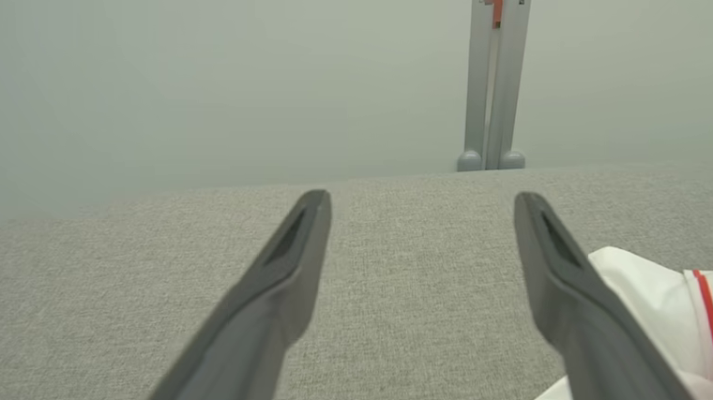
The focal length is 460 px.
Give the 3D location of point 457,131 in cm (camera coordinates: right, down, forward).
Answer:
(16.0, -10.9, 70.4)

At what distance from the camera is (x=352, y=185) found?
0.404 metres

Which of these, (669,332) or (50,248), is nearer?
(669,332)

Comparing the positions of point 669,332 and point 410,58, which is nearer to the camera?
point 669,332

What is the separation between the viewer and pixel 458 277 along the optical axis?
0.923 feet

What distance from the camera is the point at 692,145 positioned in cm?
70.5

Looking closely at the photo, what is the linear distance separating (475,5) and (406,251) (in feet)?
1.448

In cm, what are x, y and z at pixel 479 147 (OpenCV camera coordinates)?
(20.0, -8.6, 71.9)

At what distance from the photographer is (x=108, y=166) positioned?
730 millimetres

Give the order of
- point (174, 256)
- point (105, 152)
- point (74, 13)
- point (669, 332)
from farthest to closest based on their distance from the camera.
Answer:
1. point (105, 152)
2. point (74, 13)
3. point (174, 256)
4. point (669, 332)

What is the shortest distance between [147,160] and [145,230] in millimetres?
403

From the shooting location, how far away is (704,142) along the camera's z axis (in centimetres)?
70.1

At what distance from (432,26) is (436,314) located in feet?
1.568

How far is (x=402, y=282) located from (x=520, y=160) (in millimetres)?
508

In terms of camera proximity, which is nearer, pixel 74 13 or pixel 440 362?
pixel 440 362

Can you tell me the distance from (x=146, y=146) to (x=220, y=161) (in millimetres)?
107

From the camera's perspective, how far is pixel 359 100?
2.222 ft

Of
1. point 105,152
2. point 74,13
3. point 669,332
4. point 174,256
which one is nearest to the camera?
point 669,332

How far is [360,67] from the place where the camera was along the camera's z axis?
25.62 inches

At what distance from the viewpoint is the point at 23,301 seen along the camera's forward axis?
30.9 centimetres

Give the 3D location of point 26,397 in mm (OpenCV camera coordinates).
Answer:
(-164, 99, 243)

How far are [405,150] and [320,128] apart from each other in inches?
5.42

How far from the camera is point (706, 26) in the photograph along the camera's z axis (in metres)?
0.599
